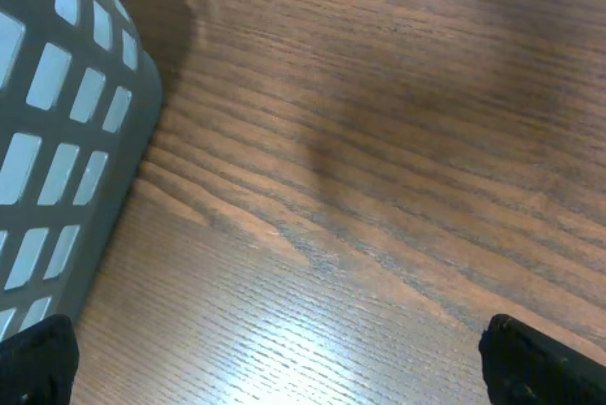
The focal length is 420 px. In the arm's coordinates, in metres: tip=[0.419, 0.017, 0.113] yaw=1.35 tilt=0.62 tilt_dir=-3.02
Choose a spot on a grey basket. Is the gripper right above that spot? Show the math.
Grey basket: at (9, 90)
Going straight down, the gripper lands at: (325, 288)
Error right in the picture ≈ -0.081 m
Error up in the picture ≈ 0.066 m
Picture right, in the arm's axes = (cos(yaw), sin(yaw)) = (cos(1.35), sin(1.35)) = (0.219, 0.976)
Picture up, in the arm's axes = (-sin(yaw), cos(yaw)) = (-0.976, 0.219)
Move = error right · picture right + error up · picture up = -0.081 · (0.219, 0.976) + 0.066 · (-0.976, 0.219) = (-0.082, -0.065) m
Goal = tip + move = (0.419, 0.017) + (-0.082, -0.065) = (0.337, -0.048) m
Distance to move = √((-0.082)² + (-0.065)²) = 0.105 m
Lined up (within 0.02 m)? 0.105 ≥ 0.02, so no
